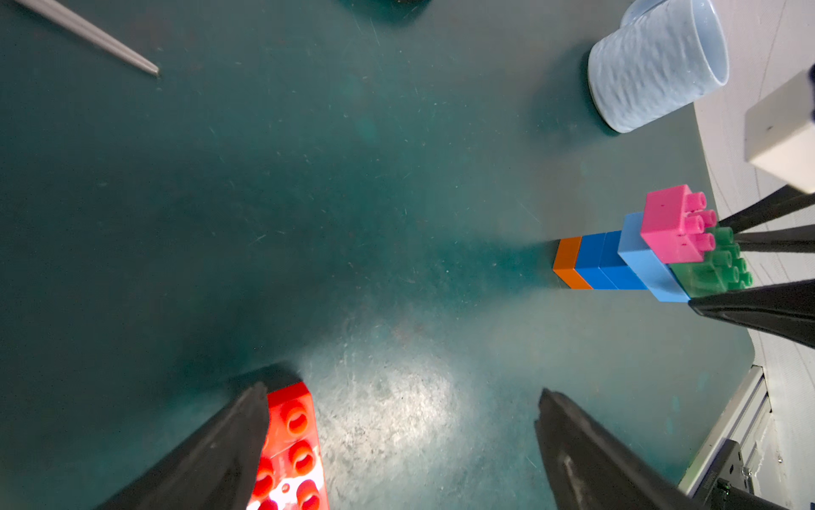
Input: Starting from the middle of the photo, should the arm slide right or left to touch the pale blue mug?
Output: right
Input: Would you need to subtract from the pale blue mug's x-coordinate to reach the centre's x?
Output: yes
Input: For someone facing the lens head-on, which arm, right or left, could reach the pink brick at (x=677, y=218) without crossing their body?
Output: left
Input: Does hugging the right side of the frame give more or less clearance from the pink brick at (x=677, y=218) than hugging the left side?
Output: less
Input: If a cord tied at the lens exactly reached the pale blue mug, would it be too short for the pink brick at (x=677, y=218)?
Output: no
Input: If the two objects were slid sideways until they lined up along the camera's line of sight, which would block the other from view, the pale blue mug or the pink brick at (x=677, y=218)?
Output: the pink brick
